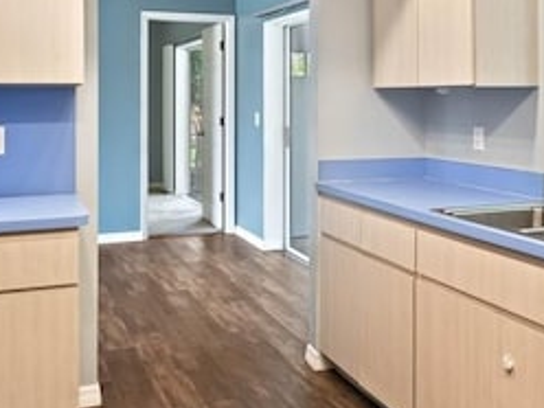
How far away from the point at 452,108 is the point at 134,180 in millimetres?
3721

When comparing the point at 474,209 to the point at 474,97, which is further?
the point at 474,97

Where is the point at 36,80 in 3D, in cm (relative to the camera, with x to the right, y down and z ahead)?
(-88, -48, 281)

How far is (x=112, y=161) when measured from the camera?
6.43 metres

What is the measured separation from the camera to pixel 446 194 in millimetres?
3159

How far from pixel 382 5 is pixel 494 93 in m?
0.71

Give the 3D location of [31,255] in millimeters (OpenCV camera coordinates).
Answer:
(-806, 163, 2595)

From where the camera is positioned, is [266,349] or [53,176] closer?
[53,176]

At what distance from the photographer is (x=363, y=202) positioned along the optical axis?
315 centimetres

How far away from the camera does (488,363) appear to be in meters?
2.39

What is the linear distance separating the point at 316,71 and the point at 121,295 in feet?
7.50

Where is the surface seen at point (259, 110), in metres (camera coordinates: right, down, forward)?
(-0.09, -0.81, 6.25)

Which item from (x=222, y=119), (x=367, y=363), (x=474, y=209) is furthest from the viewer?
(x=222, y=119)

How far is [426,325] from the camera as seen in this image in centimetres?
274

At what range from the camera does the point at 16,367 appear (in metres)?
2.64

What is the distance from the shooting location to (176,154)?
9.70 metres

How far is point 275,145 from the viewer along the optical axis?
6121 mm

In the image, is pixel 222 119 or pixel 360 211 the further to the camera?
pixel 222 119

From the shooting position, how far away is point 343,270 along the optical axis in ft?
11.2

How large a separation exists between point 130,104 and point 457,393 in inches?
179

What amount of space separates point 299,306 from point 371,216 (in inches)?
69.1

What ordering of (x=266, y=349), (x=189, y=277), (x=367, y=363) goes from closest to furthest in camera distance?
(x=367, y=363), (x=266, y=349), (x=189, y=277)

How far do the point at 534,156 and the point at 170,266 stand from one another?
3446mm
